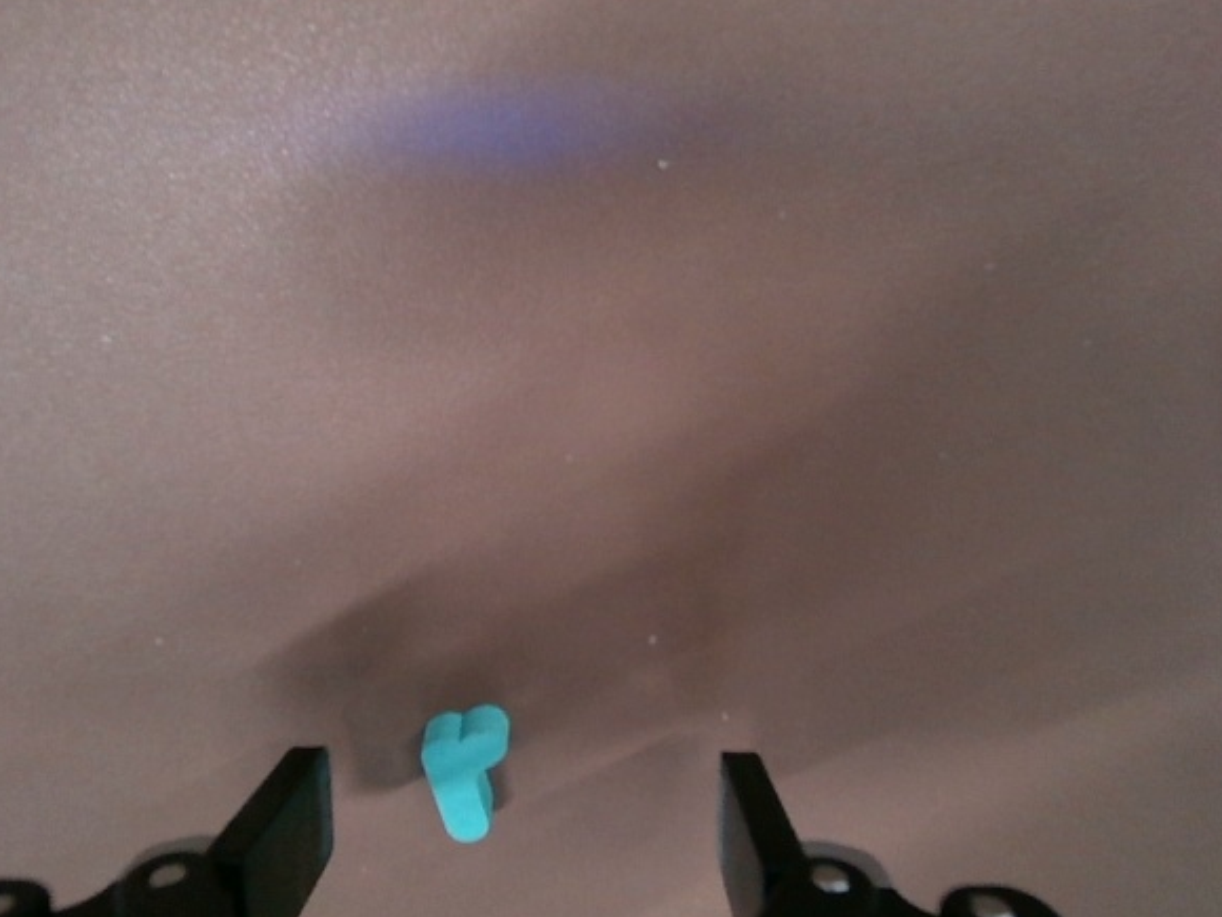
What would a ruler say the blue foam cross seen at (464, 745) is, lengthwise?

It measures roughly 24 millimeters.

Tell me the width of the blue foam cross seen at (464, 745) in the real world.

About 13 millimeters, judging by the image.

